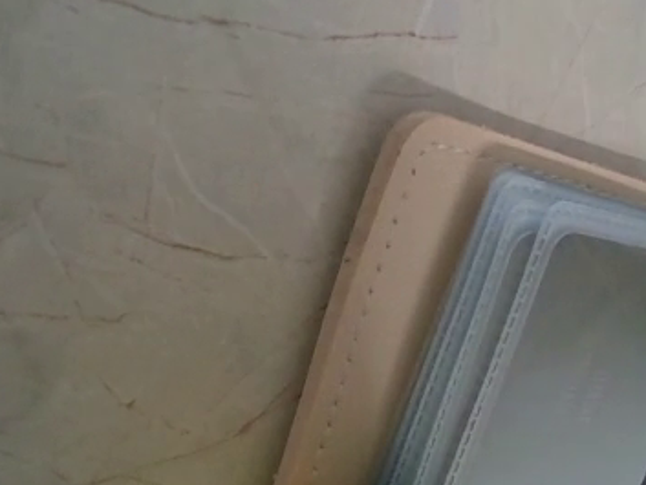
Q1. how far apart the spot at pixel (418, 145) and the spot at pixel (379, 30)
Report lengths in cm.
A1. 1.4

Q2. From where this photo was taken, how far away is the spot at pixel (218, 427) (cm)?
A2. 8.6

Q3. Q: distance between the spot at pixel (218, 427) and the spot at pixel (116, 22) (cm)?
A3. 4.6

